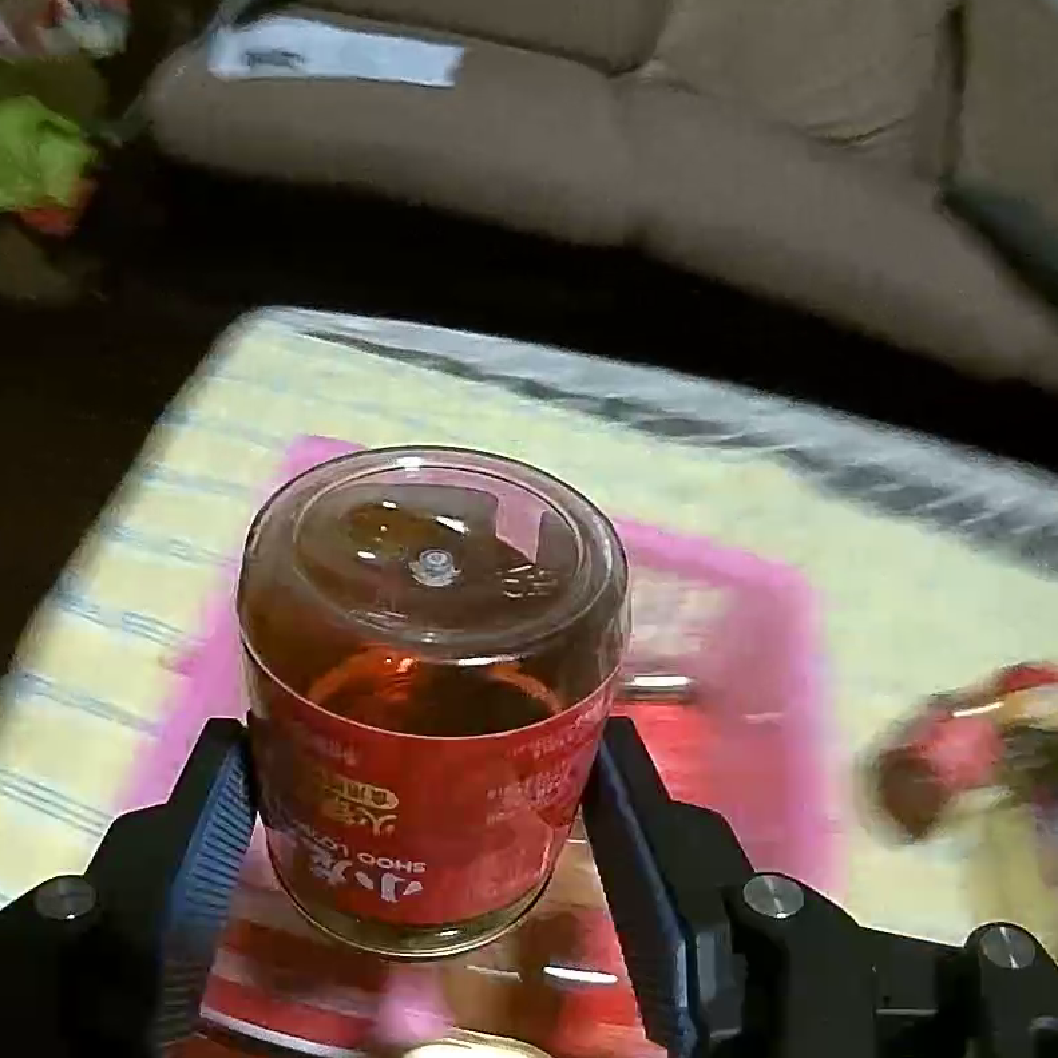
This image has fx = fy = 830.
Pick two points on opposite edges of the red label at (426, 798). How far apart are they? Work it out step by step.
Real span ≈ 4.2 cm
Edges: (259, 784), (577, 811)
Span in the image = √((577 - 259)² + (811 - 784)²) = 319 px
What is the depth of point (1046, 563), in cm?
47.9
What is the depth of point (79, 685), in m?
0.310
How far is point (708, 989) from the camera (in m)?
0.066
